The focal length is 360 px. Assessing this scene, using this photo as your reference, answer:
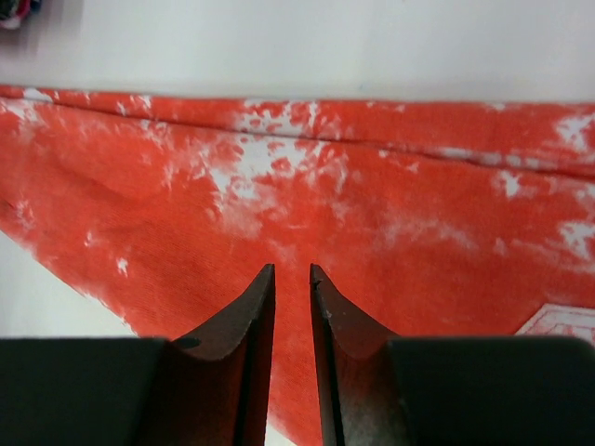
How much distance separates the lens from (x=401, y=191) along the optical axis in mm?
204

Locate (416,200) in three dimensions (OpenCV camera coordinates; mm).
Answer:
(67, -13, 200)

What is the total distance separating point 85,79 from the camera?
347 mm

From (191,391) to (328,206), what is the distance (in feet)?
0.58

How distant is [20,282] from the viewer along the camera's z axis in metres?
0.40

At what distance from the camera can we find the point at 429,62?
0.21 m

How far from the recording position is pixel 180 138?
266 mm

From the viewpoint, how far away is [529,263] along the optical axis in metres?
0.17

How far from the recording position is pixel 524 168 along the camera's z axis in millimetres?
184

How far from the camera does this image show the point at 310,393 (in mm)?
218

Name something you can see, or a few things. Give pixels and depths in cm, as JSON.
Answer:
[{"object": "trousers", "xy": [390, 232], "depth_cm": 20.4}]

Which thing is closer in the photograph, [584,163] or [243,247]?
[584,163]

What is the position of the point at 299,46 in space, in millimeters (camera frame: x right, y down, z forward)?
(3, -122, 250)

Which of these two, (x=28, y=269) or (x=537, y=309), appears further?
(x=28, y=269)

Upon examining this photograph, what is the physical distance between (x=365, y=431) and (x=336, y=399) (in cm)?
2.9

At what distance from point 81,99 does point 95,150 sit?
0.186 ft

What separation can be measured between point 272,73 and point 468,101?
0.13m

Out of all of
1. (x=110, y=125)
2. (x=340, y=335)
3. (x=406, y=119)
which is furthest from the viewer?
(x=110, y=125)
